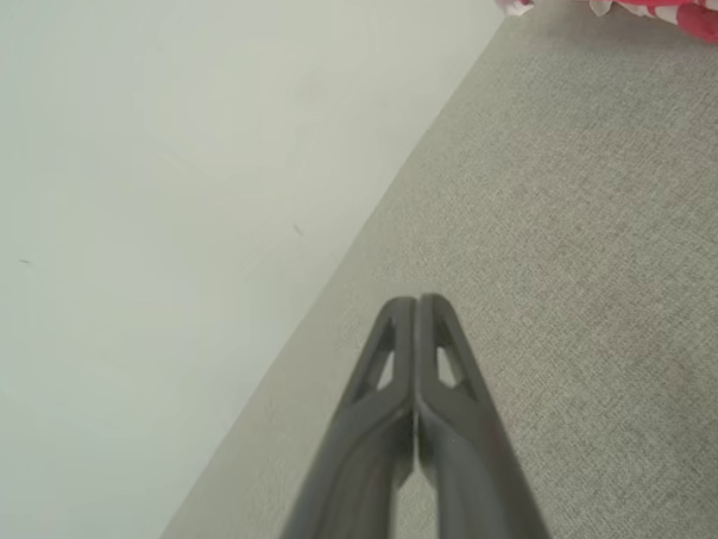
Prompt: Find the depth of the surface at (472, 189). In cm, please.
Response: 34.9 centimeters or so.

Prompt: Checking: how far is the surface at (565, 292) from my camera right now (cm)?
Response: It's about 23.3 centimeters away.

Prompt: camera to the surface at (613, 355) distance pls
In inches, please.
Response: Somewhere near 7.8 inches.

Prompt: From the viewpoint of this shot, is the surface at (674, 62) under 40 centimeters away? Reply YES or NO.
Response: YES

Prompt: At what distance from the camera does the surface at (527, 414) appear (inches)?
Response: Its depth is about 8.7 inches.

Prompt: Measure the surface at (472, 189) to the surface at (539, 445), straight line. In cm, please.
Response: They're about 17.9 centimeters apart.

